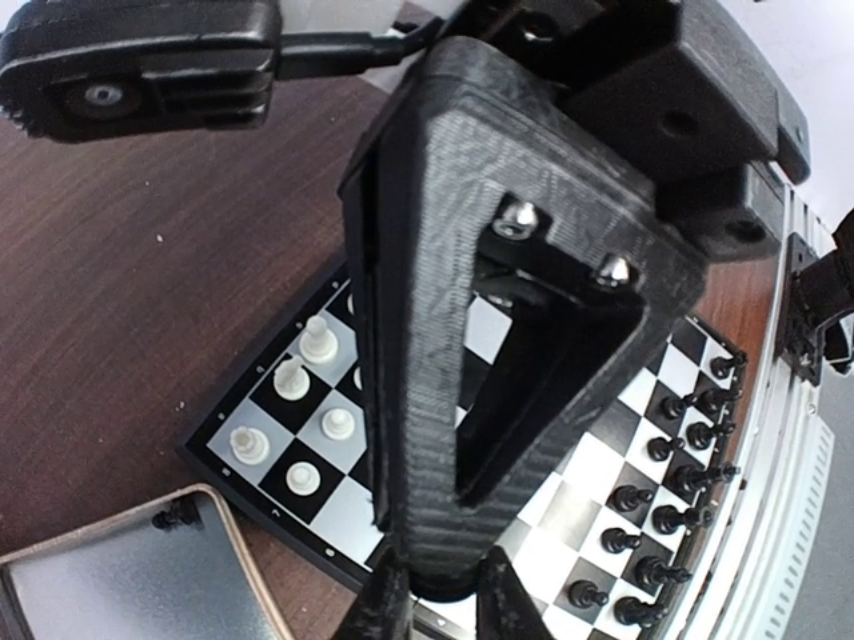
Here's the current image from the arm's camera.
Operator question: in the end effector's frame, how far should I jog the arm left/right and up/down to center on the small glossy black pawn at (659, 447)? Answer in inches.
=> In the tool frame, pointing the fingers straight at the small glossy black pawn at (659, 447) calls for a shift of 5.2 in to the right and 3.1 in down.
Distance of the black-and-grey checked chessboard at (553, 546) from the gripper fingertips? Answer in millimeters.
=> Something like 149 mm.
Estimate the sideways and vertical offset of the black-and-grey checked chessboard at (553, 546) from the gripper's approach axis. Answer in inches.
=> The gripper should go 2.3 in to the right and 4.1 in down.
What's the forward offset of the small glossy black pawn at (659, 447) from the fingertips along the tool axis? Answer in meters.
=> 0.135 m from the fingertips.
